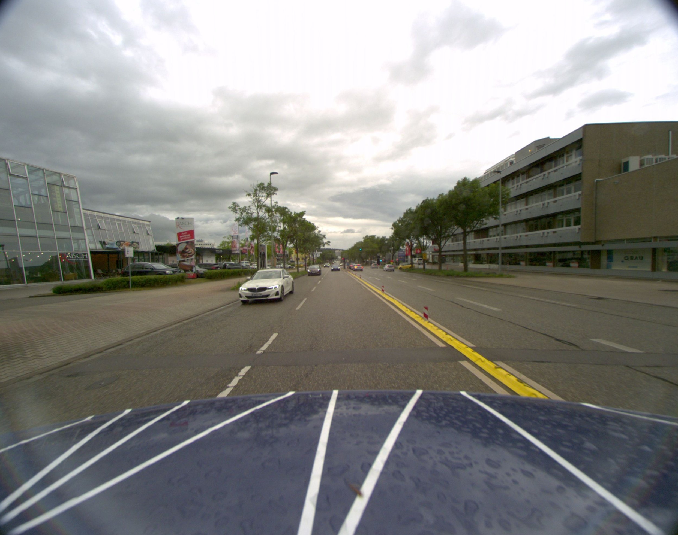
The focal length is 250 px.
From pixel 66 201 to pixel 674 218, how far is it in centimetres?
5438

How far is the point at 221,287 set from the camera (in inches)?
705

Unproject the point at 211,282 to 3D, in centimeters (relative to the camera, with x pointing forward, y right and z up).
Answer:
(2206, -1136, -133)

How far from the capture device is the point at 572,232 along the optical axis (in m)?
29.5

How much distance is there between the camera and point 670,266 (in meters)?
22.4

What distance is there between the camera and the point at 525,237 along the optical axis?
37.2m

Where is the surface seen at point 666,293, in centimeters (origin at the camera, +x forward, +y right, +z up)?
(1180, 1532, -123)

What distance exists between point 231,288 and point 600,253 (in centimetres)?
3787

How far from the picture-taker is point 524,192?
37118 millimetres

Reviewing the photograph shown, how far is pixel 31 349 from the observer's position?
511 centimetres

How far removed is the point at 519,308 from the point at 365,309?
18.2ft

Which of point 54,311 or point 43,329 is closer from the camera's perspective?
point 43,329

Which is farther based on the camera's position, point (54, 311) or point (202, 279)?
point (202, 279)

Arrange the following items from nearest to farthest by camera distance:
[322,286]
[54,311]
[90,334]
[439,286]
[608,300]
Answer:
[90,334] → [54,311] → [608,300] → [439,286] → [322,286]

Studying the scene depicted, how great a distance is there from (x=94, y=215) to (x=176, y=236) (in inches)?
659

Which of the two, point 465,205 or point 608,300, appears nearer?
point 608,300

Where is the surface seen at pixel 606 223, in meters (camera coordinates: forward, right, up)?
(26.92, 28.65, 4.69)

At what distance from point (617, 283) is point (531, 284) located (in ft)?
14.4

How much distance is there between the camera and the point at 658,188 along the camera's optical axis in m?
22.5

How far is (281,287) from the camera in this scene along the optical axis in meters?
10.9

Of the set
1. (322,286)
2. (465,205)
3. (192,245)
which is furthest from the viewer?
(465,205)

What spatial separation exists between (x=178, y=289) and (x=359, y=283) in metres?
12.7

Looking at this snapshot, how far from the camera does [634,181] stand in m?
24.2
